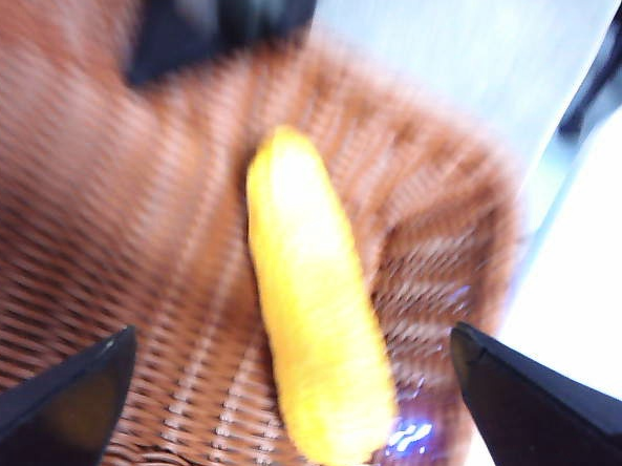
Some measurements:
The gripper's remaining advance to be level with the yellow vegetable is 5.5 cm.
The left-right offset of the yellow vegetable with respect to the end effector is 1.3 cm right.
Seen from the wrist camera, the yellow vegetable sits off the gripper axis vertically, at 7.5 cm down.
